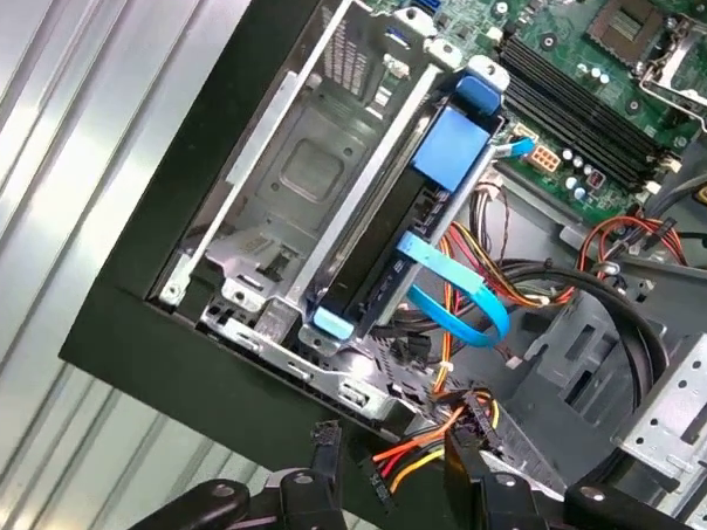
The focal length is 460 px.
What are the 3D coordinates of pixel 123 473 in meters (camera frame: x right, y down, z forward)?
(-0.182, 0.165, 0.361)

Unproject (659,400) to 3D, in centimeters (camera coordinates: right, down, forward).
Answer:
(13.2, 5.9, 19.6)

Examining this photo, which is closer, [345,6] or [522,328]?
[345,6]

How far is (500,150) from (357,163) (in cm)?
10.3

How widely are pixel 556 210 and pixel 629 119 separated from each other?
0.078 meters

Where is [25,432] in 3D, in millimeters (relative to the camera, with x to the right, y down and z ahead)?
(-253, 129, 352)

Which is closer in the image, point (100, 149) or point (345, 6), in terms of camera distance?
point (345, 6)

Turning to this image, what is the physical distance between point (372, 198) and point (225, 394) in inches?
3.81

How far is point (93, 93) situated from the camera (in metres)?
0.320

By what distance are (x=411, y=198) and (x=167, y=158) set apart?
0.092m

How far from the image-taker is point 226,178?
169mm

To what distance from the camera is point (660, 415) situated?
19.7cm

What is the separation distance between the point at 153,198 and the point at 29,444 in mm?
309

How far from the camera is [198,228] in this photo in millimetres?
170

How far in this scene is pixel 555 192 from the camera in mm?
329

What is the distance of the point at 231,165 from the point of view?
0.166 meters

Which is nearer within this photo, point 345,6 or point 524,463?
point 345,6

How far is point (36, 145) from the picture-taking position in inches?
12.71

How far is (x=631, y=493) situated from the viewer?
0.714ft

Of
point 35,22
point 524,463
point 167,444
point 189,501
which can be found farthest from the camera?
point 167,444

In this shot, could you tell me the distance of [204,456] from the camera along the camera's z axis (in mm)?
363

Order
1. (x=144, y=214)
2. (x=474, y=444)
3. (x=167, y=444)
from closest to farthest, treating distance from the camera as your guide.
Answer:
(x=474, y=444) < (x=144, y=214) < (x=167, y=444)

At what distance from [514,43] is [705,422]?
0.247 m
